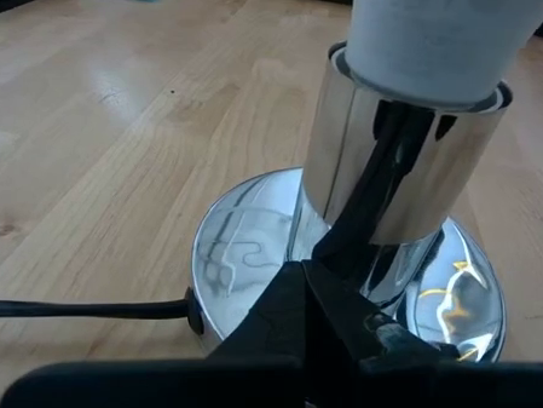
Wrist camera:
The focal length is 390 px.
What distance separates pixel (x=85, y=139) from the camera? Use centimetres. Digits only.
19.1

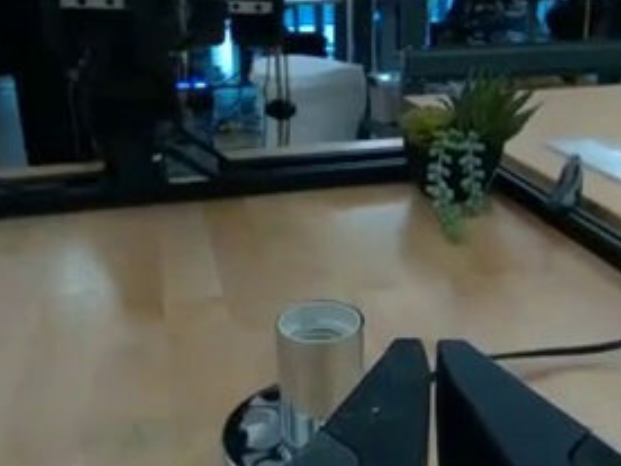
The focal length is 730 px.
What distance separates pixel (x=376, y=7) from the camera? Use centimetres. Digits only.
273.3

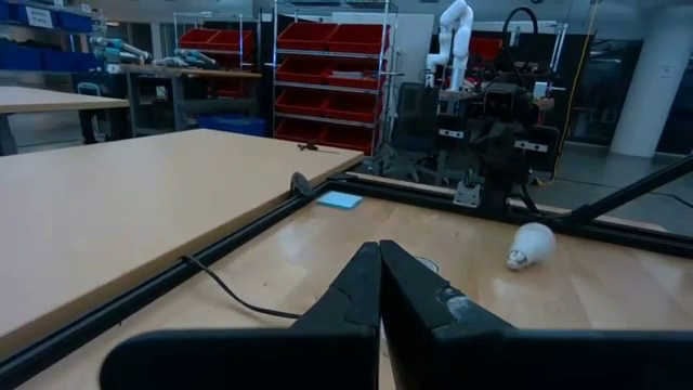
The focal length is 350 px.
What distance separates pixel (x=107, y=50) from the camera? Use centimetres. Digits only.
343.4

